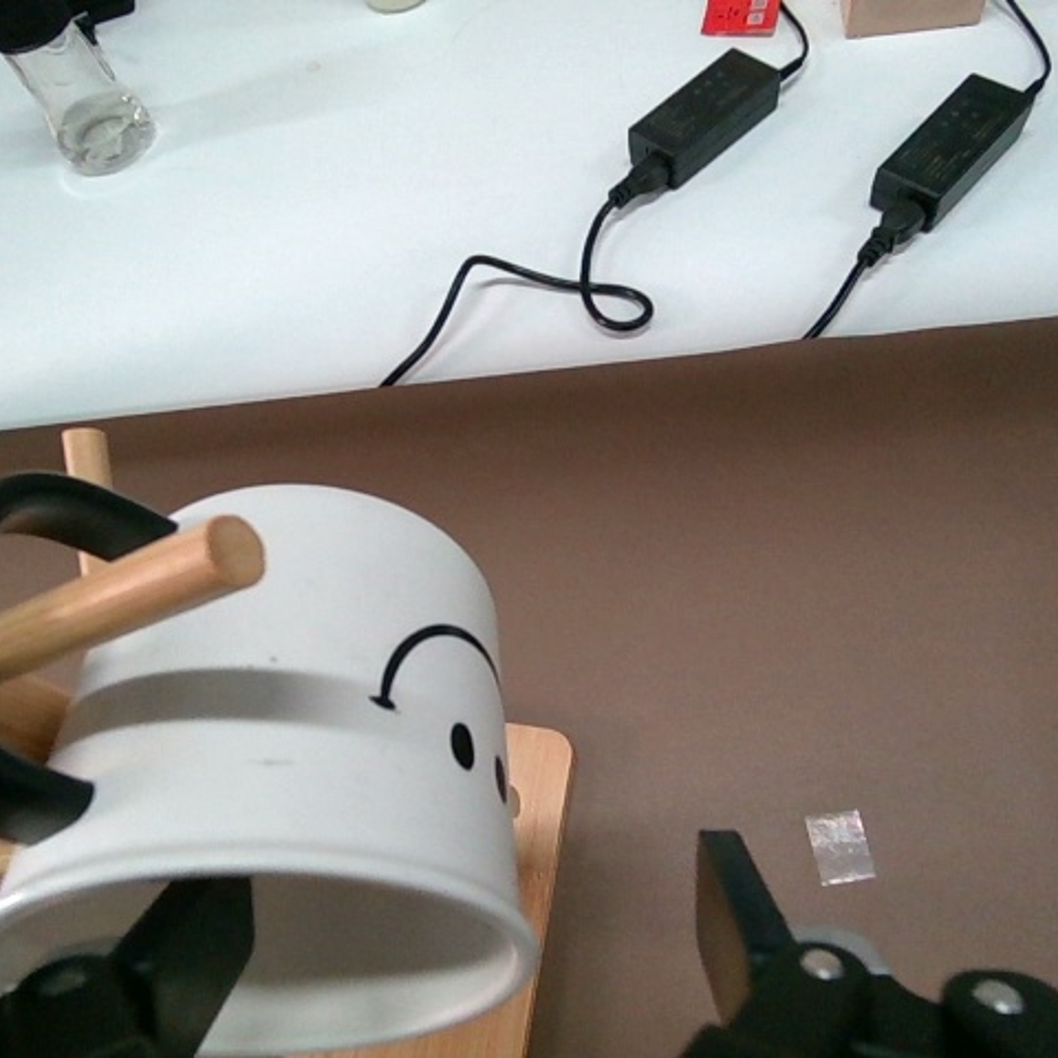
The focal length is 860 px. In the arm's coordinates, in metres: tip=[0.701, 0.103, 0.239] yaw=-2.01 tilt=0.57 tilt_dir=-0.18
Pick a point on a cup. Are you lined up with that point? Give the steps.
Cup: at (292, 739)
Where the gripper would land: (475, 861)
Error right in the image ≈ -0.019 m
Error up in the image ≈ 0.014 m
Image right, in the arm's axes = (cos(yaw), sin(yaw)) = (cos(-2.01), sin(-2.01)) = (-0.425, -0.905)
Image up, in the arm's axes = (-sin(yaw), cos(yaw)) = (0.905, -0.425)
Move = error right × image right + error up × image up = -0.019 × (-0.425, -0.905) + 0.014 × (0.905, -0.425) = (0.021, 0.011) m
Target = tip + move = (0.701, 0.103) + (0.021, 0.011) = (0.722, 0.114) m
Length of the move = √(0.021² + 0.011²) = 0.024 m
Lined up (within 0.02 m)? 0.024 ≥ 0.02, so no
